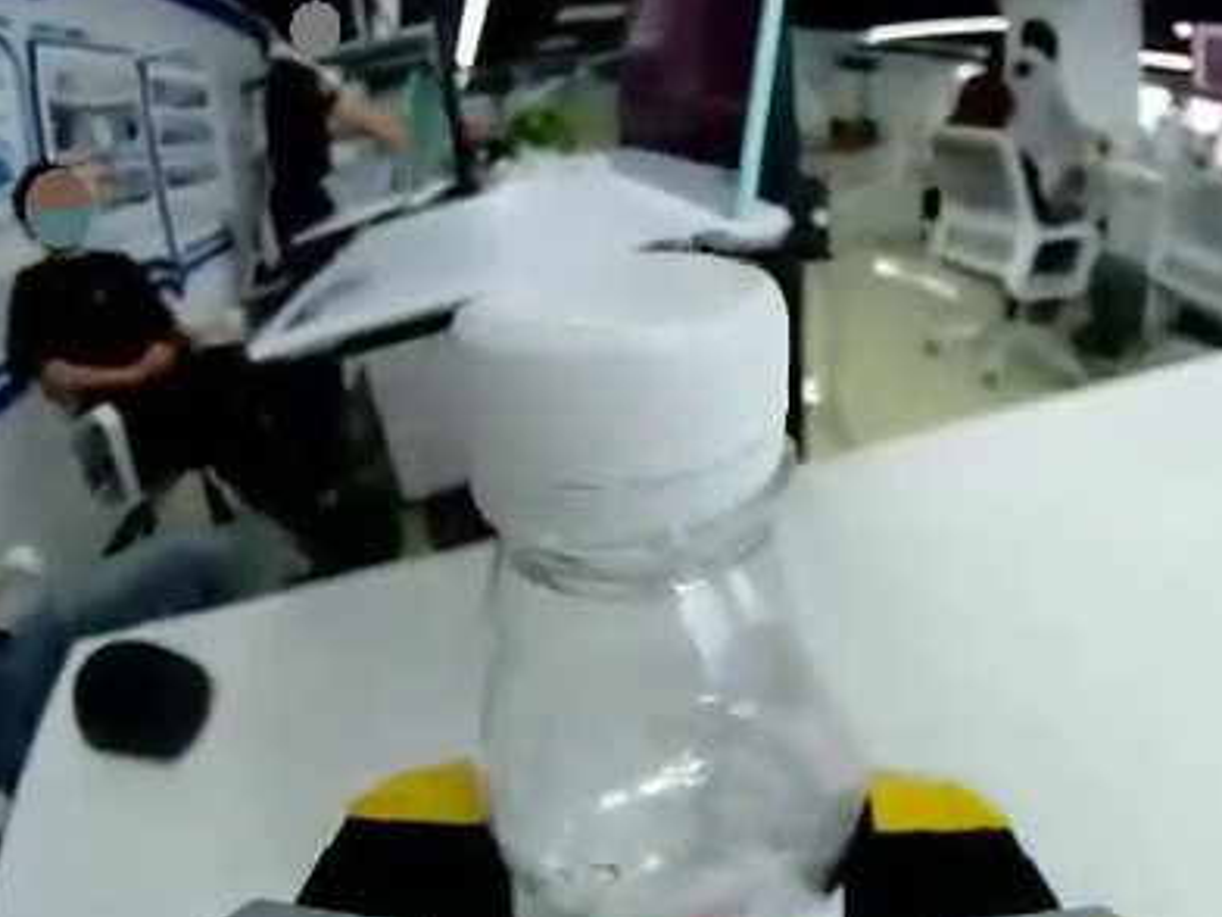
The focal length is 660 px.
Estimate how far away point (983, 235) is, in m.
1.985
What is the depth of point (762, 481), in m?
0.064
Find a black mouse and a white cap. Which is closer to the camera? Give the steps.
Black mouse: pixel (135, 690), depth ~ 22.9 cm
White cap: pixel (621, 378), depth ~ 5.4 cm
Depths: 5.4 < 22.9
Closer: white cap
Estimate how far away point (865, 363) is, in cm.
238.9
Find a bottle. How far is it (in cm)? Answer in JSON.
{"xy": [678, 784], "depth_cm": 6.9}
